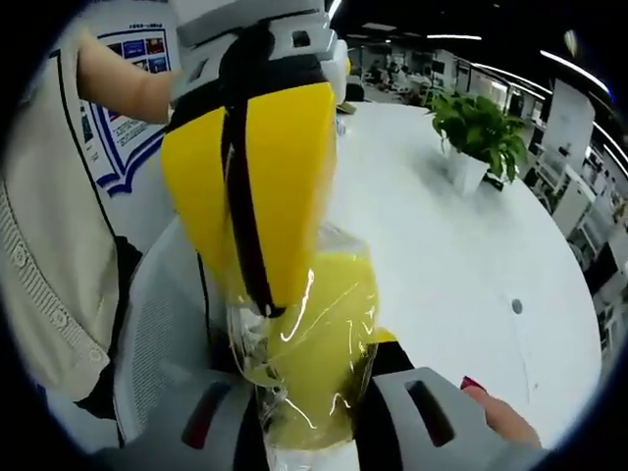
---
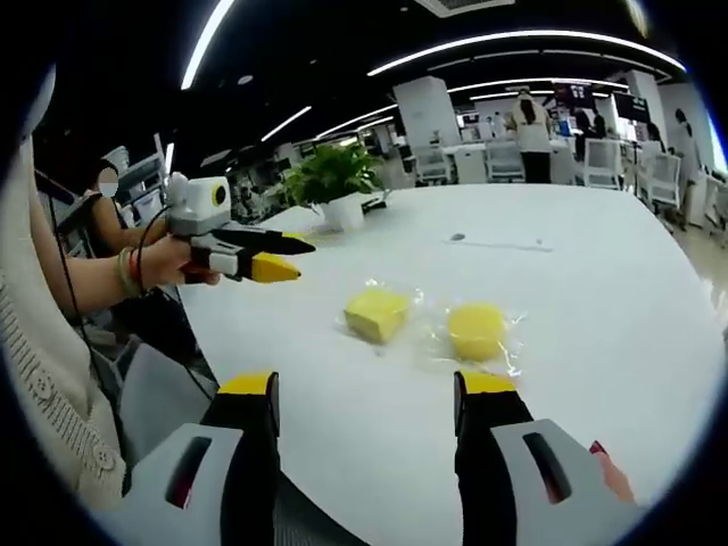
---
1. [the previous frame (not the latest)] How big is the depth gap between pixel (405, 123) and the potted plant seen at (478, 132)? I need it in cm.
roughly 65 cm
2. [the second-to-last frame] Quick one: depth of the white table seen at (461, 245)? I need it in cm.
roughly 40 cm
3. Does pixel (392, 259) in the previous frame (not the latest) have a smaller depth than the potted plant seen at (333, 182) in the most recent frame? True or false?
true
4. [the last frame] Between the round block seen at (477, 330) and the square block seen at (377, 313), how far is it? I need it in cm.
roughly 15 cm
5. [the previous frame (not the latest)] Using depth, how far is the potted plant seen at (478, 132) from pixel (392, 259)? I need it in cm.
roughly 42 cm
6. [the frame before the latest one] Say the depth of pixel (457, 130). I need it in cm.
roughly 44 cm
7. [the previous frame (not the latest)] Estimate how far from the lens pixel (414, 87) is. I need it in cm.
roughly 398 cm
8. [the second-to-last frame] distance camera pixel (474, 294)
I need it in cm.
roughly 32 cm
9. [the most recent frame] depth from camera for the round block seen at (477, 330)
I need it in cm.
roughly 27 cm
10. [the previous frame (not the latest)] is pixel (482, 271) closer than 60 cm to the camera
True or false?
true
